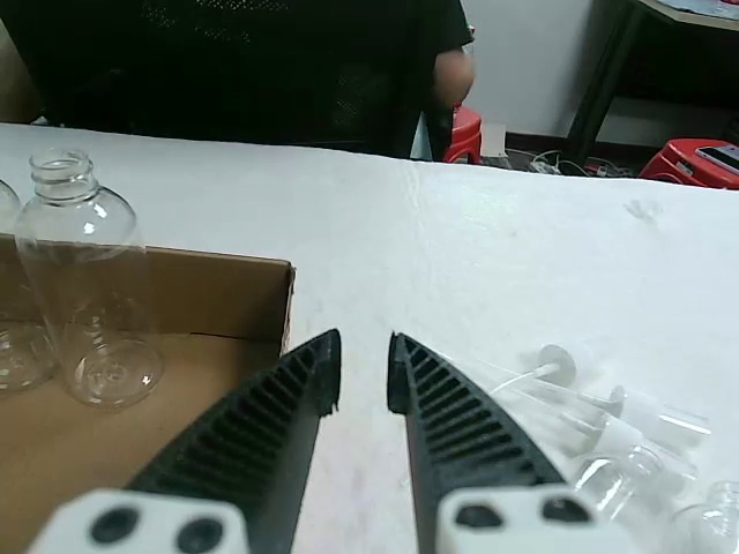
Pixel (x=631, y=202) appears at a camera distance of 47.1 cm.
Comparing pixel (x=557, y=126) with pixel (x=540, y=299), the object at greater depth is pixel (x=557, y=126).
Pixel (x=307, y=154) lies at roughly 50.1 cm from the camera.
